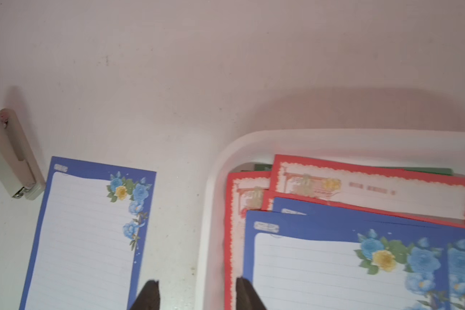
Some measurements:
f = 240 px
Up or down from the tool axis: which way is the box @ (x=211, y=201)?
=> down
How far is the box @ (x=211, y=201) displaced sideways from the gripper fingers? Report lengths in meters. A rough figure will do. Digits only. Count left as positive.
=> -0.01
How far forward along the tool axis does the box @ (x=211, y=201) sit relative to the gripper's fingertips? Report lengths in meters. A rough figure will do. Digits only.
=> 0.14
